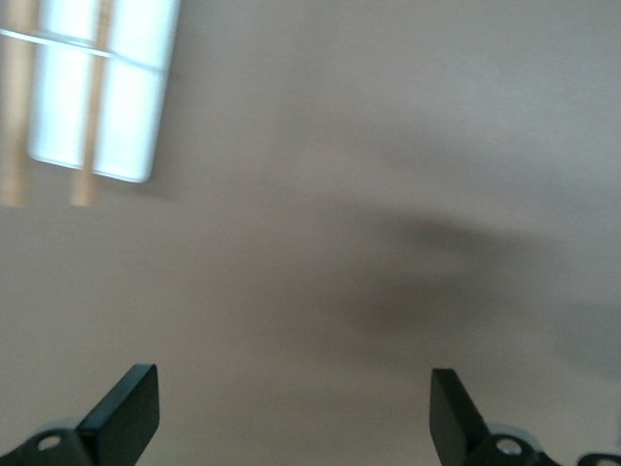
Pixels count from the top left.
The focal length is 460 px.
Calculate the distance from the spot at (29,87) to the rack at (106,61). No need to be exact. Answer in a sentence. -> The distance separating the spot at (29,87) and the rack at (106,61) is roughly 6 cm.
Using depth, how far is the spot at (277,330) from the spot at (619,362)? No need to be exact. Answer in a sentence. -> Between the spot at (277,330) and the spot at (619,362), the distance is 46 cm.
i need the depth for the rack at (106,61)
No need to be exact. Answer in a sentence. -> The camera depth at the rack at (106,61) is 34 cm.
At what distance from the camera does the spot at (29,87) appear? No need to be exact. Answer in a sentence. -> The distance between the lens and the spot at (29,87) is 33 cm.
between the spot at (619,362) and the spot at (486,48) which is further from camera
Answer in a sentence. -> Between the spot at (486,48) and the spot at (619,362), the one that lies farther from the camera is the spot at (619,362).
